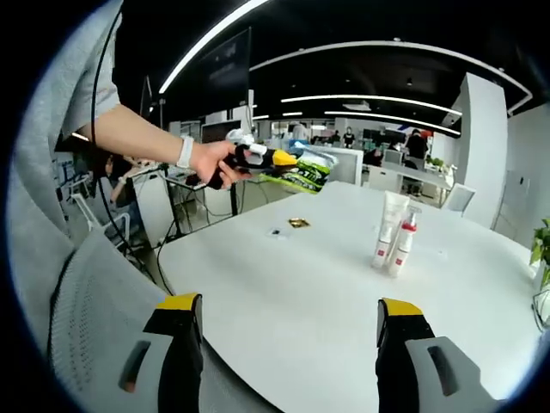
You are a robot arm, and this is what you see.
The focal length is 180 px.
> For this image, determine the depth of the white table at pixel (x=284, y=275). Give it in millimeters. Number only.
388
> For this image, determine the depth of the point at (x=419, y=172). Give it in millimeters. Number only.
2449
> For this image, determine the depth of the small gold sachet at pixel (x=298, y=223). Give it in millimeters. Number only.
625
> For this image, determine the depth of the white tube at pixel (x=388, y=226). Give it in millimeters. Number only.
364
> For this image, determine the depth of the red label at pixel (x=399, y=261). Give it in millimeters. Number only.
341
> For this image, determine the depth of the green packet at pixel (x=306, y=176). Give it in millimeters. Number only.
325
